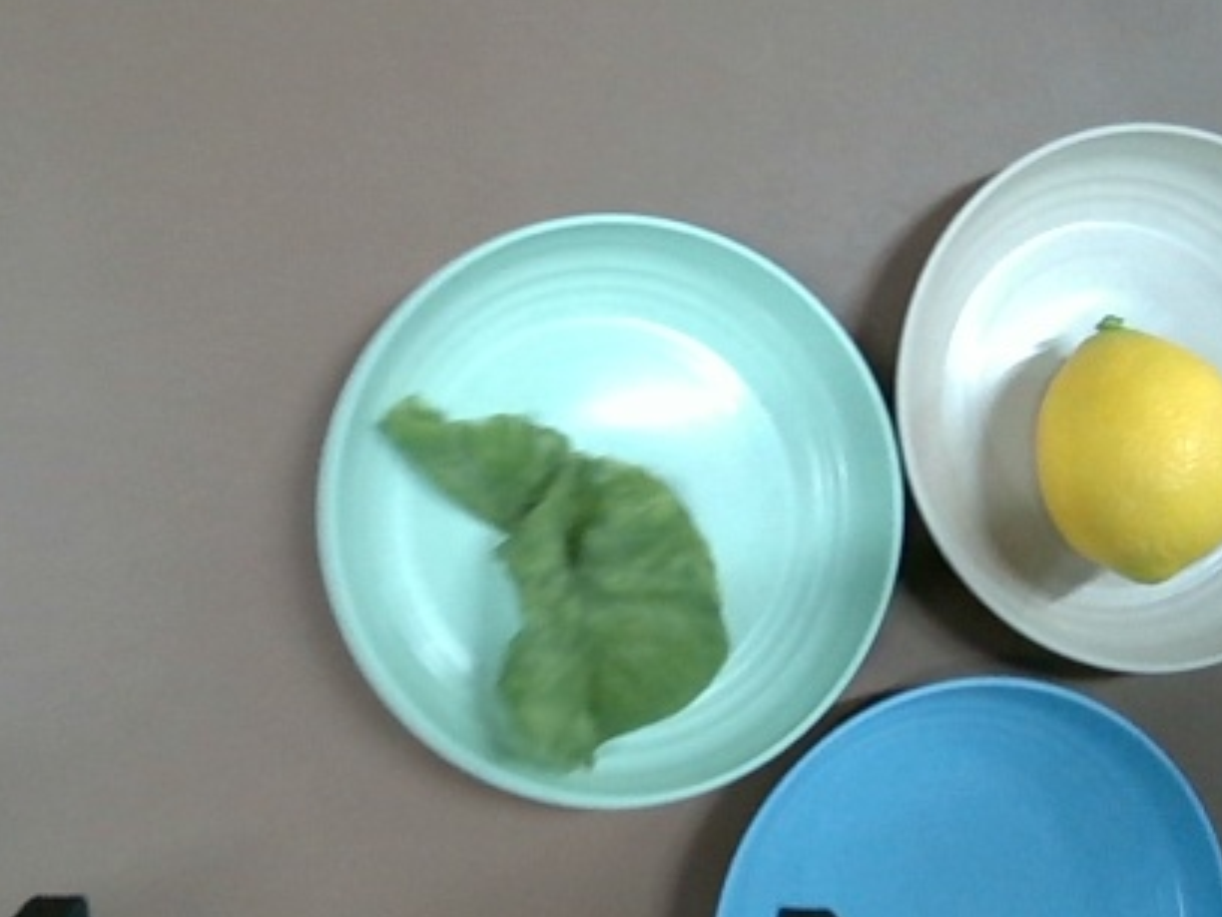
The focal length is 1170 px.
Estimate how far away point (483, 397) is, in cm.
40.1
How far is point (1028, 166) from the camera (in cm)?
40.8
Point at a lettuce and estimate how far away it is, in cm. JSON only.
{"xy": [576, 588], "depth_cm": 39.3}
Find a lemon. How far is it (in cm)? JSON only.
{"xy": [1142, 457], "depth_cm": 37.1}
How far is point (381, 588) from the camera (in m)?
0.39
